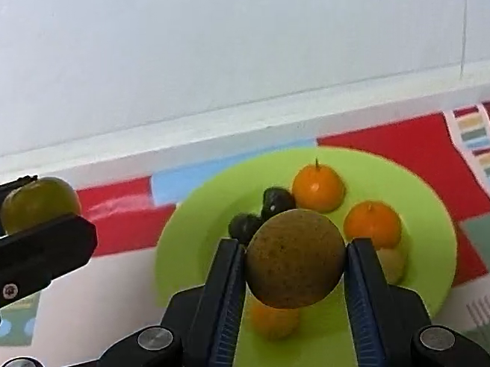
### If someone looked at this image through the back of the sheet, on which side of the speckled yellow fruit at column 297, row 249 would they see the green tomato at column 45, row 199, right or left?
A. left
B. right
B

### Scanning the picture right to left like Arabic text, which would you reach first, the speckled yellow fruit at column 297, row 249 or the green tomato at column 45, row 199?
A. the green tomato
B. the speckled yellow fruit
B

